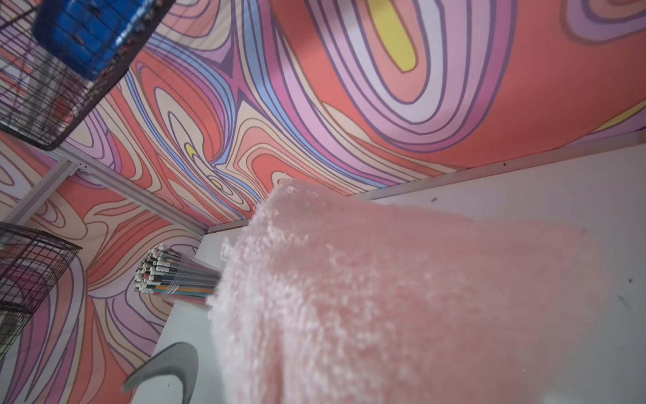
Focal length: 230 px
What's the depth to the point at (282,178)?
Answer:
roughly 50.6 centimeters
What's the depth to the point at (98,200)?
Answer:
roughly 60.9 centimeters
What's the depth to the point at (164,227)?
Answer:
roughly 72.3 centimeters
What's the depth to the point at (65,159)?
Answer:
roughly 55.1 centimeters
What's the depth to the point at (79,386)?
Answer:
roughly 52.8 centimeters
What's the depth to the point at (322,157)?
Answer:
roughly 43.1 centimeters
